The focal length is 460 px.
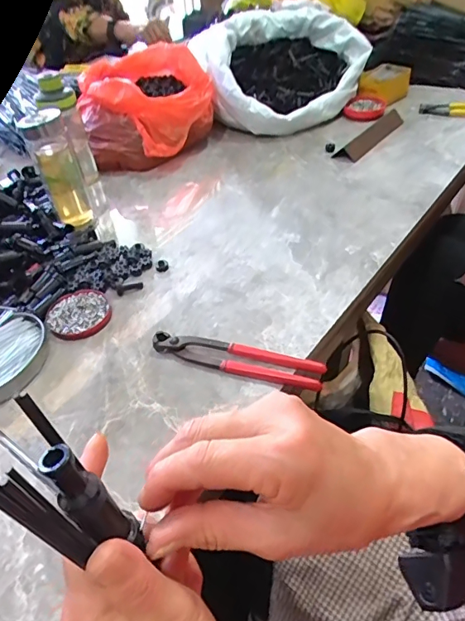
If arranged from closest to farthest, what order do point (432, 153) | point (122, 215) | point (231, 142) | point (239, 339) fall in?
point (239, 339)
point (432, 153)
point (231, 142)
point (122, 215)

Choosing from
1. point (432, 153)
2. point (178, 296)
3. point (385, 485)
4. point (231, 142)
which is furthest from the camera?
point (231, 142)

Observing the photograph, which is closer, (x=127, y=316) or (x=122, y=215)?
(x=127, y=316)

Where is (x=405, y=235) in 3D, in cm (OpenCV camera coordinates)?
(25.7, -11.2, 68.5)

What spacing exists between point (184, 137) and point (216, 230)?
0.265 m

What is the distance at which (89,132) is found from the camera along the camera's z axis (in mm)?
867

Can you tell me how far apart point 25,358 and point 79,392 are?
0.079m

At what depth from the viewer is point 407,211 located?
72.5cm

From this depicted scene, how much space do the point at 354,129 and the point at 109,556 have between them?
987 millimetres

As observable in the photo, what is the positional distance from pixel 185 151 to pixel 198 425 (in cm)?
75.8

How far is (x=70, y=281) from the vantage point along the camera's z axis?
2.107 ft

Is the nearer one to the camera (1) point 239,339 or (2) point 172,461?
(2) point 172,461

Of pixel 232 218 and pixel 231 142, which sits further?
pixel 231 142

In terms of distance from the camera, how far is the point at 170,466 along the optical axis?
21.2cm

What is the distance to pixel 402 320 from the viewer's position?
0.999 metres

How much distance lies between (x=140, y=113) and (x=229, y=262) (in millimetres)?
368

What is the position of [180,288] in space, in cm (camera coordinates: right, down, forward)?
(-7.2, -3.0, 63.8)

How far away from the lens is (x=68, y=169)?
0.692 meters

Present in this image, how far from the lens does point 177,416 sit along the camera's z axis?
485 millimetres

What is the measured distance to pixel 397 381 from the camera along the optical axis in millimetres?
721

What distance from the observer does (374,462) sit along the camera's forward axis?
0.236 meters

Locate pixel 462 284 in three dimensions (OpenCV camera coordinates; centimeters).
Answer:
(41.5, -4.7, 83.1)

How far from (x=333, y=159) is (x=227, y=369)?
53.8cm
